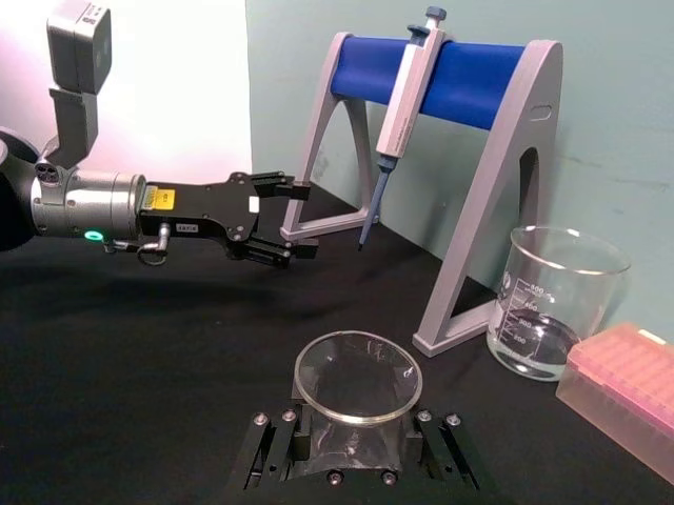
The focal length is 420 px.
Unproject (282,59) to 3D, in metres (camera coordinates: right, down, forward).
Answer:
(-0.106, -0.399, 0.850)

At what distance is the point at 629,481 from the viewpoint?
0.951ft

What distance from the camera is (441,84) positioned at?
1.270 feet

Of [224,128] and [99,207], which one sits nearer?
[99,207]

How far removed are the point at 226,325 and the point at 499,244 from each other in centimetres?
32.6

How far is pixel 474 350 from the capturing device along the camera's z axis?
405mm

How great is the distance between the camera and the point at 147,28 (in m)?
0.87

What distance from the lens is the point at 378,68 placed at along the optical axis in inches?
18.02

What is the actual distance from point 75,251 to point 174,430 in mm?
339

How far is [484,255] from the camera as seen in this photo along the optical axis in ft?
1.69

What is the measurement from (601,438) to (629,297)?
13.6 cm

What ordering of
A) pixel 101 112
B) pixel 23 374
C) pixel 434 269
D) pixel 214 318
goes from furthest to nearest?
pixel 101 112 > pixel 434 269 > pixel 214 318 > pixel 23 374

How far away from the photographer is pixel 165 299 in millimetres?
447

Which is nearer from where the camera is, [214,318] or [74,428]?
[74,428]

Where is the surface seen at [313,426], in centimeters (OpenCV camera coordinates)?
(-0.7, 5.8, 13.7)

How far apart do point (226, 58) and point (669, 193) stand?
0.92 m

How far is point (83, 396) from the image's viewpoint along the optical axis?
32.6 centimetres

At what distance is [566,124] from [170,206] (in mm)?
374

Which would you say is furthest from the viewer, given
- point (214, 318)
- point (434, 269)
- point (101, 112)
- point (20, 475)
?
point (101, 112)

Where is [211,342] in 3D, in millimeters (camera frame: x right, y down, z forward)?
(-116, 85, 391)

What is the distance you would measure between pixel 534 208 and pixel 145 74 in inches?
34.02

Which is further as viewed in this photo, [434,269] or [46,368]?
[434,269]

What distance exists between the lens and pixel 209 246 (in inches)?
22.00
